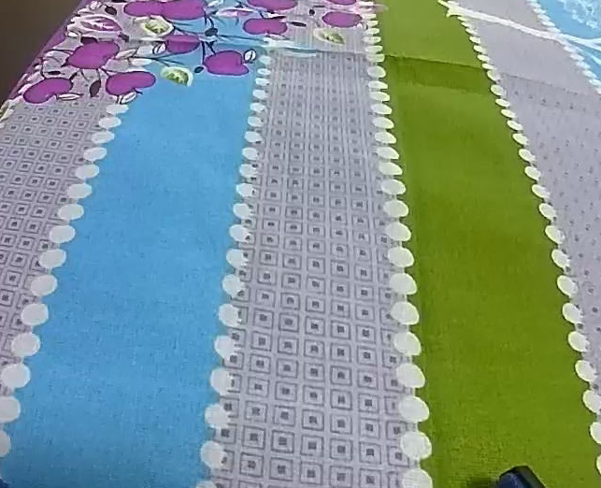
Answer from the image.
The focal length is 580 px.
What's the z-distance of point x=268, y=138 from the camera in centimeters? A rough figure will do. Answer in JSON.
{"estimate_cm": 19}
Does the camera see point x=290, y=380 from a shorter distance than point x=539, y=312? Answer in JSON.
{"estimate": true}
Depth to point x=379, y=77, please. Report lengths in centimeters. A rough figure will do. Answer in JSON.
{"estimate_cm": 22}
In this picture, how far from the camera is point x=575, y=313 in centimeters? A rough figure will do. Answer in JSON.
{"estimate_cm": 15}
I want to know how far point x=290, y=380 is from point x=265, y=176. Report lengths in centimeters. A rough figure will do. Answer in JSON.
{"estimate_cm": 7}
Given 10 centimetres, is point x=265, y=176 nearer the camera than that? Answer in JSON.
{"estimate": false}
